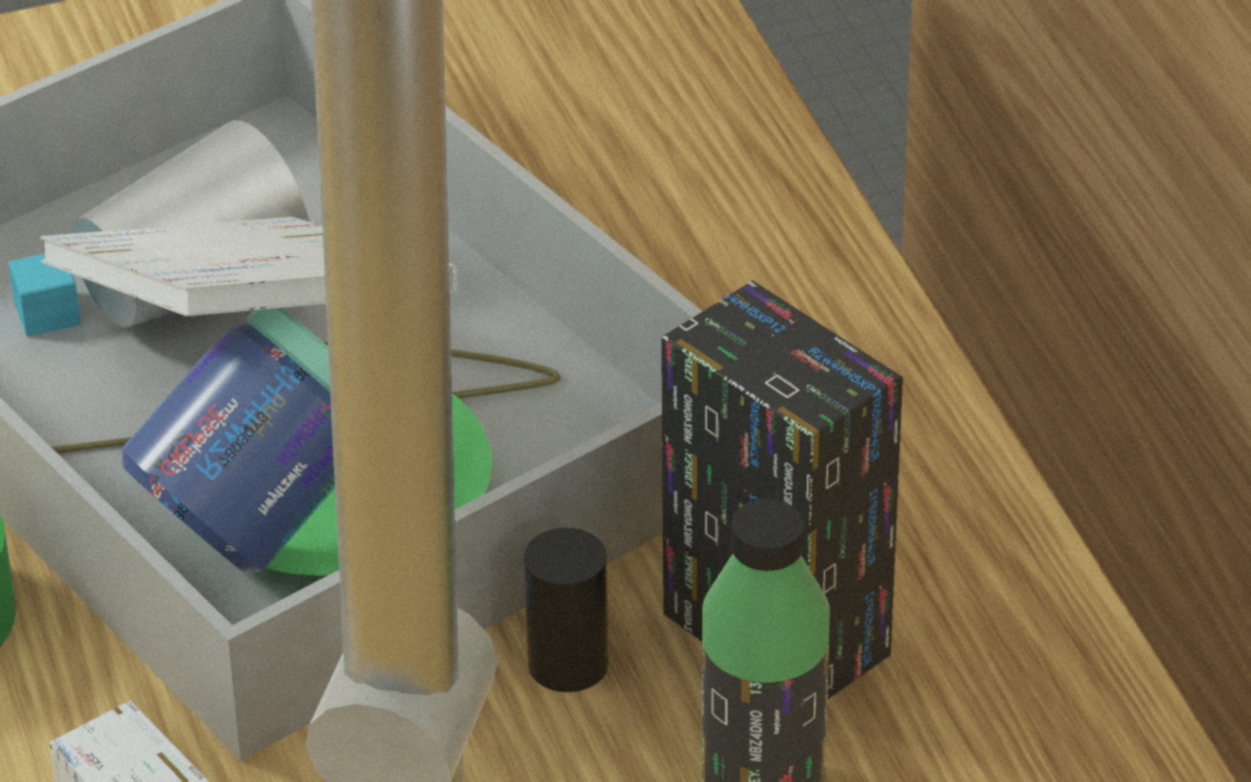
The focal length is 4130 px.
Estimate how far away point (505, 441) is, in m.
1.99
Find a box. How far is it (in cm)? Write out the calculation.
Location: (787, 444)
Edges: (663, 484), (897, 494)
Size in the image = √((897 - 663)² + (494 - 484)²) = 234 px
Real size ≈ 10.8 cm
Distance from the camera = focal length · real size / size in the image = 4130 · 10.8 / 234 = 190.6 cm
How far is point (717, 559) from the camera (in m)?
1.85
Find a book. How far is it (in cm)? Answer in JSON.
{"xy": [204, 264], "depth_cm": 187.9}
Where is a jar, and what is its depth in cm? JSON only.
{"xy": [243, 440], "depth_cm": 183.8}
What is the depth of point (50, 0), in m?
3.47
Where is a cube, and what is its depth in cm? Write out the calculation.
Location: (43, 295)
Edges: (36, 255), (52, 330)
Size in the image = √((52 - 36)² + (330 - 255)²) = 77 px
Real size ≈ 3.8 cm
Distance from the camera = focal length · real size / size in the image = 4130 · 3.8 / 77 = 203.8 cm
